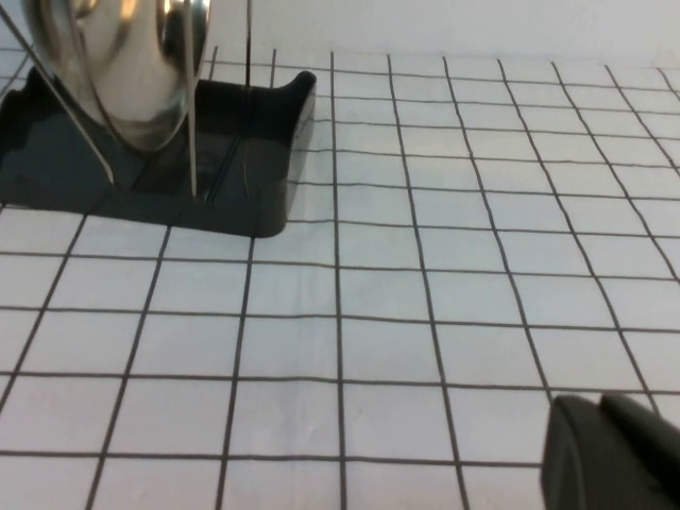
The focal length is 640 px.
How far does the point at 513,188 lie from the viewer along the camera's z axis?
1.397 ft

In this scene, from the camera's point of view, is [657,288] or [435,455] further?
[657,288]

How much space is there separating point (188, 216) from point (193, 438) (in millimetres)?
142

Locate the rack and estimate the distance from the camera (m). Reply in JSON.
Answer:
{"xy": [255, 159], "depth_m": 0.428}

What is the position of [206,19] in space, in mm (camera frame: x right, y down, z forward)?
(-63, -124, 316)

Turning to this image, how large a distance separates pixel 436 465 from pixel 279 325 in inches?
4.03

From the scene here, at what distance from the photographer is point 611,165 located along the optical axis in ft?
1.493

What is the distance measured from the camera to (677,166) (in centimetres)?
45.9

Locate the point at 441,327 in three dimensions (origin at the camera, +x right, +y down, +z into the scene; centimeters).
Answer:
(5.5, 2.8, 32.5)

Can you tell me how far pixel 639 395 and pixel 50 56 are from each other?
0.309 m

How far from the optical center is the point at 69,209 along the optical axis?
374 mm

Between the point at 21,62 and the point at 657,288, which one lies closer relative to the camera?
the point at 657,288

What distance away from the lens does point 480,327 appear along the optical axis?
32.7cm

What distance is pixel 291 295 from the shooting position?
13.20 inches

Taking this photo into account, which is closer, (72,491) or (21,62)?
(72,491)

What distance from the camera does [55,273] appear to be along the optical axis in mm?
336

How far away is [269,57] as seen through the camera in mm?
539

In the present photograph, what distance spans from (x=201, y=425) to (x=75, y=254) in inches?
5.32
